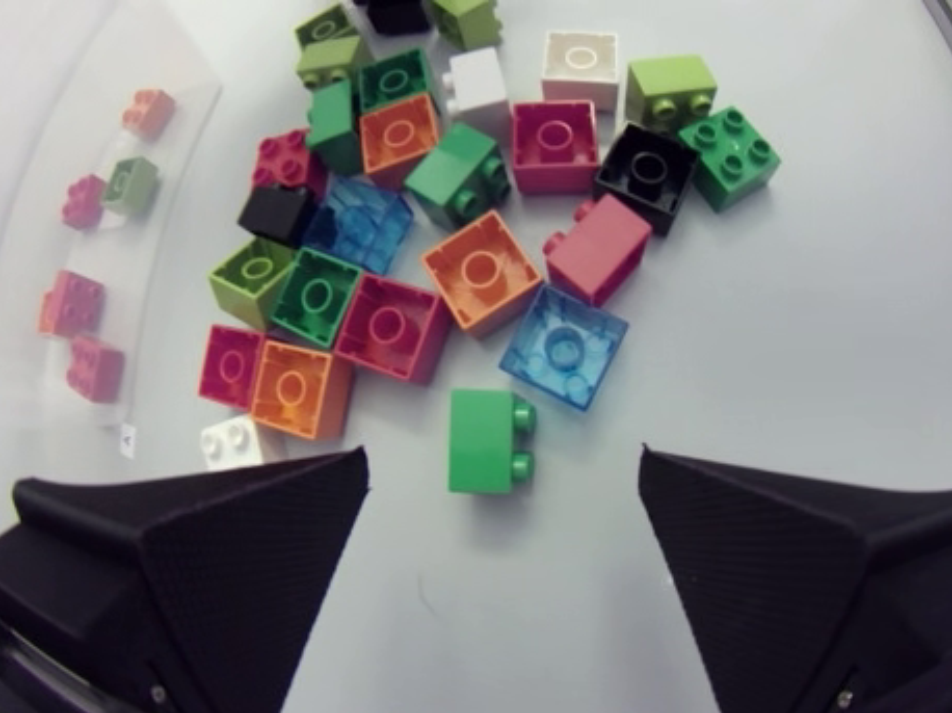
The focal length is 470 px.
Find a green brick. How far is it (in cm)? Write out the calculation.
Pixel: (487, 441)
Edges: (490, 494), (493, 390)
Apparent size = √((493 - 490)² + (494 - 390)²) = 104 px
Actual size ≈ 3.1 cm
Distance from the camera = focal length · actual size / apparent size = 470 · 3.1 / 104 = 14.0 cm
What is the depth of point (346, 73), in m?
0.18
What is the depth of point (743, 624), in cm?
6.3
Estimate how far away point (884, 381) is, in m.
0.15
